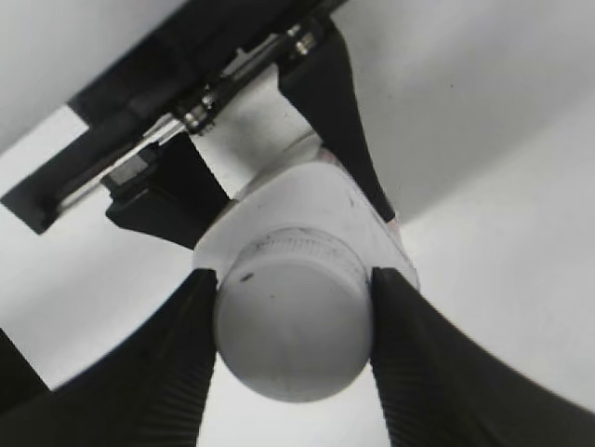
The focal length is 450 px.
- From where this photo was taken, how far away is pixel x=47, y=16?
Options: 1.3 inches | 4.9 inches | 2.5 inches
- 2.5 inches
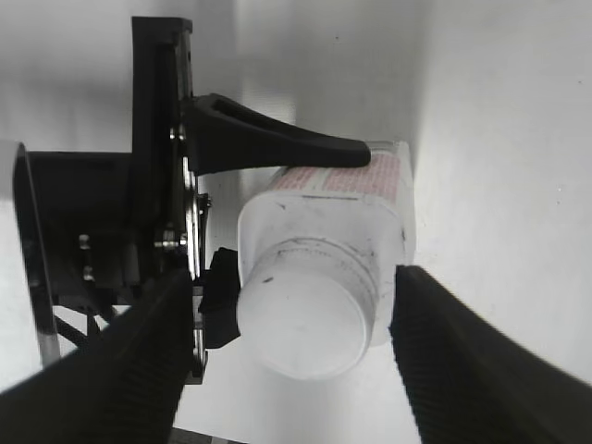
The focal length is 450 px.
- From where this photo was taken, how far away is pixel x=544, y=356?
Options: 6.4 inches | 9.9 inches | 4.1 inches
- 9.9 inches
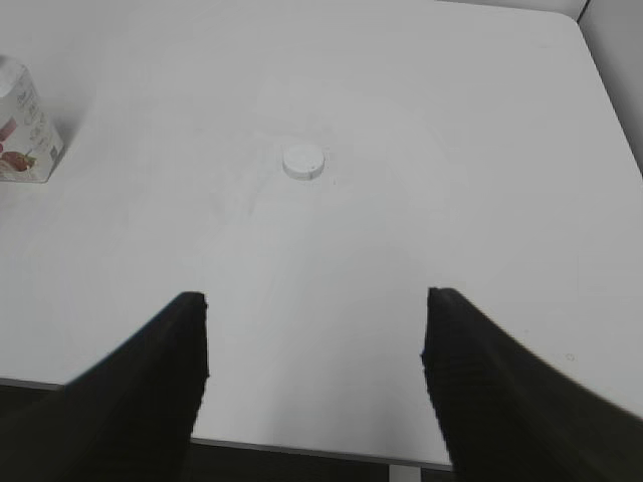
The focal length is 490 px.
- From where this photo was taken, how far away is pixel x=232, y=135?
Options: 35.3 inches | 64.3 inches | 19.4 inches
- 19.4 inches
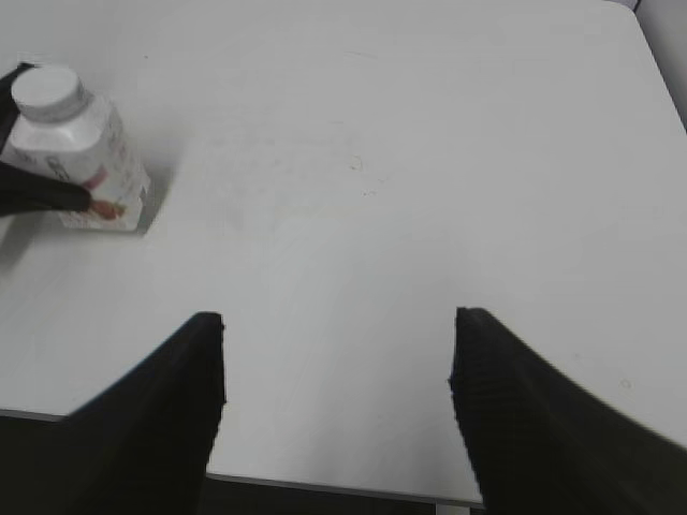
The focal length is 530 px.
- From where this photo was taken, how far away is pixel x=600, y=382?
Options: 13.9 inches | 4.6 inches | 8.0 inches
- 13.9 inches
